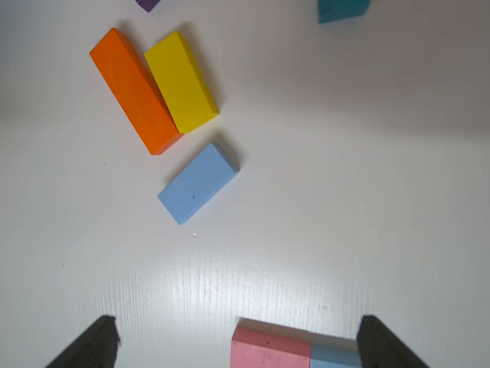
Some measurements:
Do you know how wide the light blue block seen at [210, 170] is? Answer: 2.9 centimeters
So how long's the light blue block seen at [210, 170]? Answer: 6.1 centimeters
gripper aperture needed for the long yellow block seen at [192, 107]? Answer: 3.3 centimeters
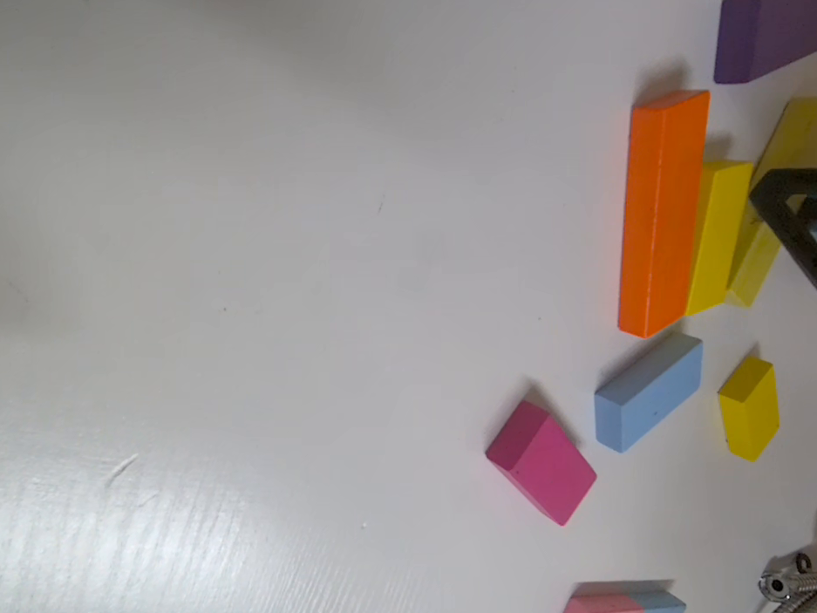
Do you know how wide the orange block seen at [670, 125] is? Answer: 2.9 centimeters
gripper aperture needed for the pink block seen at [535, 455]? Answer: 3.0 centimeters
